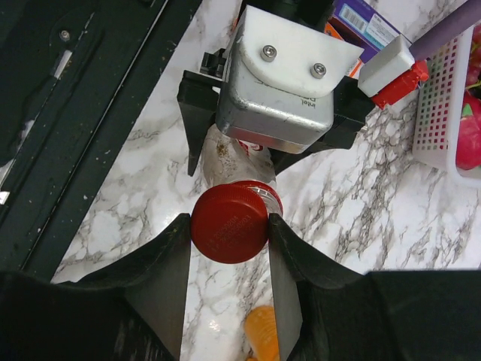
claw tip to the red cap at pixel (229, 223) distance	12mm
